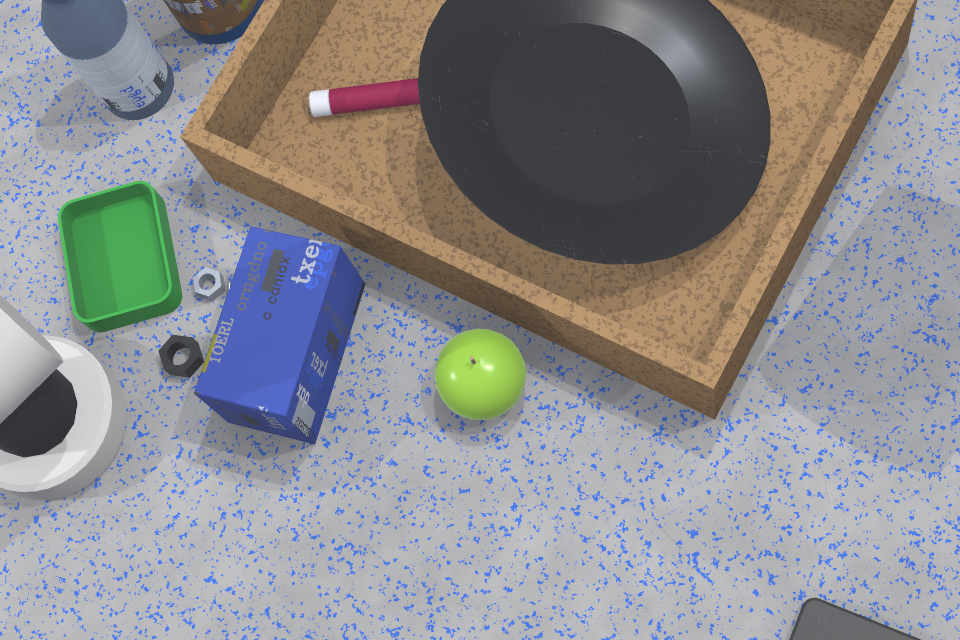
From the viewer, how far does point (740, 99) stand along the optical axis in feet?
3.633

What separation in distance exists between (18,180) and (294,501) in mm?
330

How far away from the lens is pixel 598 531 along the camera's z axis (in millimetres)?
1036

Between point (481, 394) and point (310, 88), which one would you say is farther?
point (310, 88)

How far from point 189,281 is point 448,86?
0.773 feet

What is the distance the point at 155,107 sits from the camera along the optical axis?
1.175 meters

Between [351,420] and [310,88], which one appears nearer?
[351,420]

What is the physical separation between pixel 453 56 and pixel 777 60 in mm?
229

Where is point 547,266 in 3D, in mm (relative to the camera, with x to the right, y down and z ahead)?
(46, -37, 1095)

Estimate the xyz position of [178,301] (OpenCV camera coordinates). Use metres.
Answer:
(-0.212, -0.013, 1.126)

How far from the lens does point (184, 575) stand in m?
1.068

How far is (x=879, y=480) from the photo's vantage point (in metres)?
1.019

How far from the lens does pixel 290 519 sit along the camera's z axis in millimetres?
1069

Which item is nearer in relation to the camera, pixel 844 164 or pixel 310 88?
pixel 844 164

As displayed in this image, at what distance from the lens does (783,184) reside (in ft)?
3.568

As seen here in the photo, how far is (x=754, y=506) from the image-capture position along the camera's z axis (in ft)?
3.366

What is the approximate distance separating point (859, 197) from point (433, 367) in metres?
0.310

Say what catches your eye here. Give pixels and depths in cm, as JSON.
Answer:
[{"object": "nut", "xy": [205, 276], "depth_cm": 112.7}]
